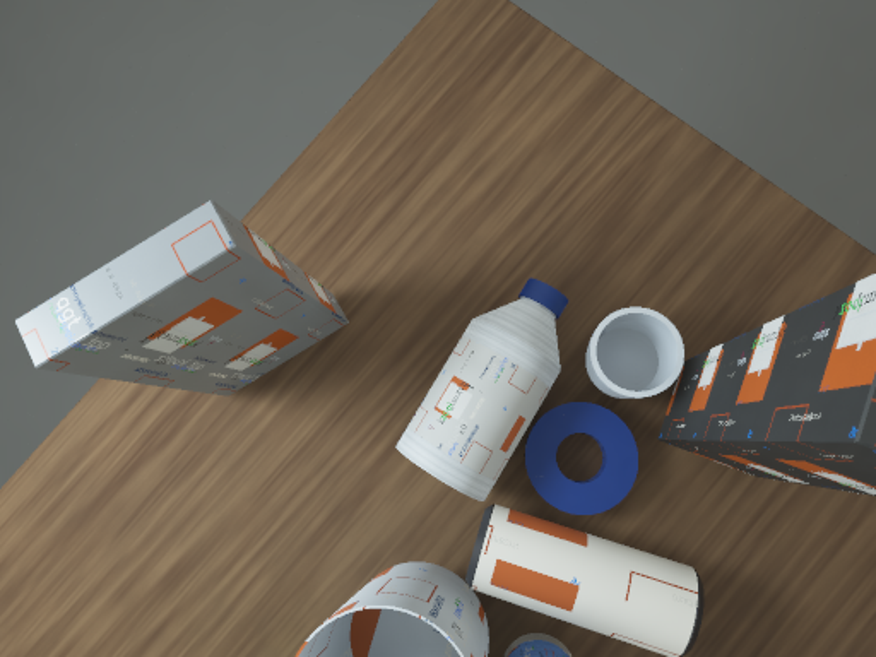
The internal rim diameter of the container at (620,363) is 0.049 metres.
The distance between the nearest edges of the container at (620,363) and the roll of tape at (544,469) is 0.010 metres.
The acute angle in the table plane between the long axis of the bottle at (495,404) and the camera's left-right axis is 59°.
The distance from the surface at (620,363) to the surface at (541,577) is 0.151 metres.
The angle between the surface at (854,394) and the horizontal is 90°.
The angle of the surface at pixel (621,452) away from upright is 90°.
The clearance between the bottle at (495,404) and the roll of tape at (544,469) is 0.006 metres.
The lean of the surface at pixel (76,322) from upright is 90°.
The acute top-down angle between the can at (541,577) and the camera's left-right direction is 17°.
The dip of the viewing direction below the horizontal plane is 78°.
